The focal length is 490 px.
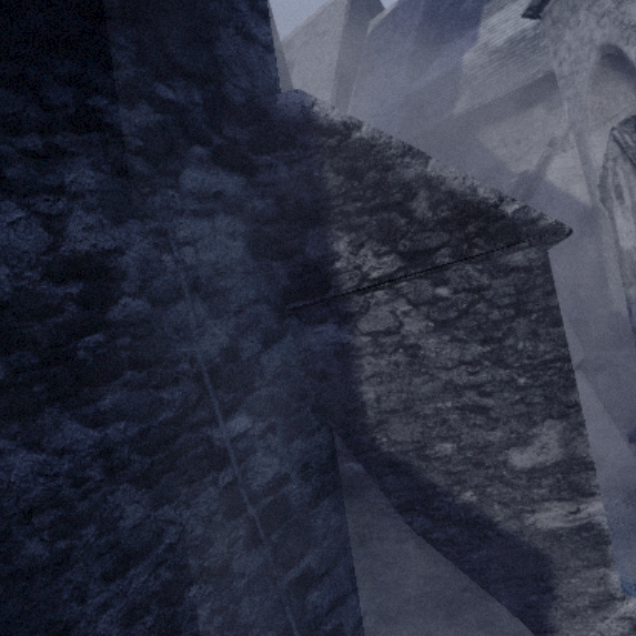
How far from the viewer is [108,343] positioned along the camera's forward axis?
235 cm

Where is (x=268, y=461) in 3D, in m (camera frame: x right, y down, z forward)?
(-0.31, 0.88, 2.94)

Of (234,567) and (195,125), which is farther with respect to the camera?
(195,125)

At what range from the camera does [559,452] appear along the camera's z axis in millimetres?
3128

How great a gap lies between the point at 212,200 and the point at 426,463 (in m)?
2.17

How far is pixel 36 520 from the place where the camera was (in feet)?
6.60

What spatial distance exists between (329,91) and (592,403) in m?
11.5

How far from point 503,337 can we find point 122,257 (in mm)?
2243

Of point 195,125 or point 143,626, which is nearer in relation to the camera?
point 143,626

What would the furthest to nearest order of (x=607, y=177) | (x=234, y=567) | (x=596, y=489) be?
1. (x=607, y=177)
2. (x=596, y=489)
3. (x=234, y=567)

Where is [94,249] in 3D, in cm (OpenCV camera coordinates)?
(-110, -33, 237)

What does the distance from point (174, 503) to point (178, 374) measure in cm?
67

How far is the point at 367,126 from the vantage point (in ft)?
9.76

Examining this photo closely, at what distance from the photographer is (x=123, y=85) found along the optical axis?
2622mm

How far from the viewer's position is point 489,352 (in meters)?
3.09

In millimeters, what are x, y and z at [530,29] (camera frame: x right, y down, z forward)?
(4356, -5896, 10669)

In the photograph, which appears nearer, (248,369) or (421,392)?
(248,369)

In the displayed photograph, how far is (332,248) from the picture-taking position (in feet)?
10.2

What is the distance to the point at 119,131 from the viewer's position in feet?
8.41

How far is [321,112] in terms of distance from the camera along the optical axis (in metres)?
3.00

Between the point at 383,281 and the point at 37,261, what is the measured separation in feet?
6.27

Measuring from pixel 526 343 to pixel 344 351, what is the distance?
3.64 feet

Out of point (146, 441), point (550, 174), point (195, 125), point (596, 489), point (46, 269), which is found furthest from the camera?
point (550, 174)
